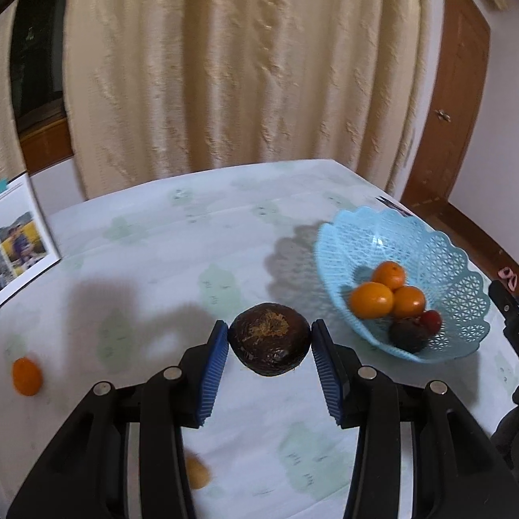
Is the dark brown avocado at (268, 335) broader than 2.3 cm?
Yes
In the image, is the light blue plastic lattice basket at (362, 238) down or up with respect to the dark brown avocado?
Up
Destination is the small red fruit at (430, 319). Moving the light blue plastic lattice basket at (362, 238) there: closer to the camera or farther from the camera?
Closer
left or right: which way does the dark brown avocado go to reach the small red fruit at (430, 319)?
Right
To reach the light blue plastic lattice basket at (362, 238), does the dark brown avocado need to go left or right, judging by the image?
Right
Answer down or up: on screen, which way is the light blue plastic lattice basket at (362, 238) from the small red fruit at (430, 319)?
Up
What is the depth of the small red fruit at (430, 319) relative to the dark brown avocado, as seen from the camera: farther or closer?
Farther
